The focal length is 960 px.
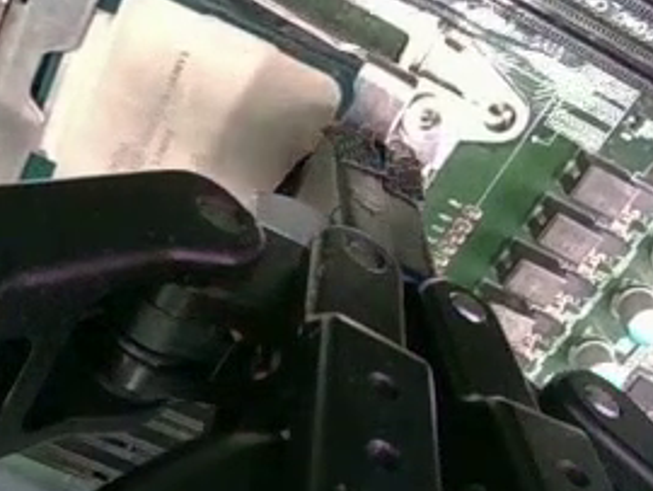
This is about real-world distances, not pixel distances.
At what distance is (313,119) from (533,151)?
40 millimetres

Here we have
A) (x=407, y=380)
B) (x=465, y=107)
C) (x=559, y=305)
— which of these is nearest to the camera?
(x=407, y=380)

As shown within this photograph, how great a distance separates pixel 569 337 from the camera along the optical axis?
0.189 m

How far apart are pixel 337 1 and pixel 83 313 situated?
7.9cm

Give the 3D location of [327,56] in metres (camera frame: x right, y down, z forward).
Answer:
(0.000, -0.030, 0.154)

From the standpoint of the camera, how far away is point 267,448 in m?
0.086

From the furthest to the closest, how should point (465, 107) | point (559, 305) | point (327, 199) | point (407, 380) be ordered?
1. point (559, 305)
2. point (465, 107)
3. point (327, 199)
4. point (407, 380)

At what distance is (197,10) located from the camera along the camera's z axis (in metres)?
0.150

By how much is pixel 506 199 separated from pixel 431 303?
0.177ft

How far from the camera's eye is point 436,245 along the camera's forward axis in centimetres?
17.8

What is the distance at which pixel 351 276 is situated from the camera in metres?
0.115

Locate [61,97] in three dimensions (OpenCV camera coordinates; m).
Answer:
(-0.044, -0.024, 0.156)

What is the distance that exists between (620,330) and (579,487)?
0.101 metres

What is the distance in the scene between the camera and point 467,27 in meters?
0.157

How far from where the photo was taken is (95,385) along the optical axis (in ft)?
0.342

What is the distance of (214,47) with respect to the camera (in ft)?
0.497

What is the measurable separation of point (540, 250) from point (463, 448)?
0.079m

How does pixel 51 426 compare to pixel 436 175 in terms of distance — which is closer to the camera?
pixel 51 426

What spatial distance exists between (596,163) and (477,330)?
5.7 centimetres

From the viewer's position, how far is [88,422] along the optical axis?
0.103 m

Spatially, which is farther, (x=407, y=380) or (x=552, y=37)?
(x=552, y=37)

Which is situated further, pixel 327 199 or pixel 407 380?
pixel 327 199

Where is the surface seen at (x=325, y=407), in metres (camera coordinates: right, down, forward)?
(0.000, 0.014, 0.085)
